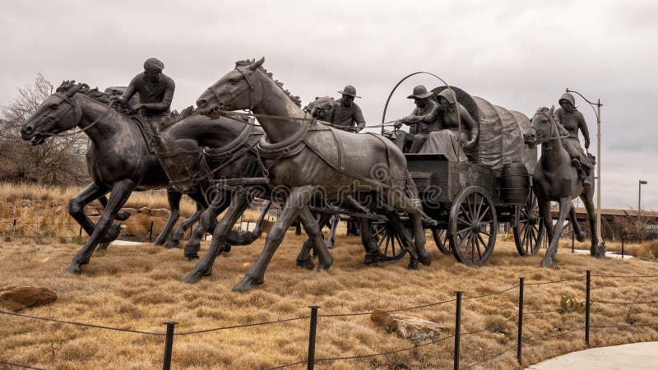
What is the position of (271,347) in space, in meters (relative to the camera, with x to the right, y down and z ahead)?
(-0.48, 1.36, 4.42)

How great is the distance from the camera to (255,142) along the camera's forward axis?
7465 millimetres

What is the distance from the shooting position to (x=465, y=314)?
19.9ft

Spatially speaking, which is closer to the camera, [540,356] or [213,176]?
[540,356]

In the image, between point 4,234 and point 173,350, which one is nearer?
point 173,350

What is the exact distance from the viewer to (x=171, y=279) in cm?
644

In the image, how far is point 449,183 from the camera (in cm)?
847

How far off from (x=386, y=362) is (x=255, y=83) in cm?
335

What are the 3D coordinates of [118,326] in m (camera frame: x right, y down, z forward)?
(-1.85, 1.24, 4.67)

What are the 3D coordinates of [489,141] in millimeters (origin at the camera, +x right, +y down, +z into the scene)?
(3143, -860, 10352)

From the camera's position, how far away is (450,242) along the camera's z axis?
852 centimetres

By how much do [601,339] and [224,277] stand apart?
15.4ft

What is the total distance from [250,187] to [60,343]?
302 cm

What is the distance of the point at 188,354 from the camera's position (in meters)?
4.07

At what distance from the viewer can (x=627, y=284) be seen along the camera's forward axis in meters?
8.43

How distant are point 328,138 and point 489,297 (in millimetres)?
2935

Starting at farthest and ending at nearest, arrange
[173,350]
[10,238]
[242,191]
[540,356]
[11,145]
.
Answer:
1. [11,145]
2. [10,238]
3. [242,191]
4. [540,356]
5. [173,350]

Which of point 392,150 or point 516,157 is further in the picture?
point 516,157

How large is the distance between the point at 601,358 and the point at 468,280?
6.92 ft

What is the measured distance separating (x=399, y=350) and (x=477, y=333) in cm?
138

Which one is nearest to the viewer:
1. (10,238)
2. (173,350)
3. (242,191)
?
(173,350)

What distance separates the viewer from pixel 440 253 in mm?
10398

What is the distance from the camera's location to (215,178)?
7.55 metres
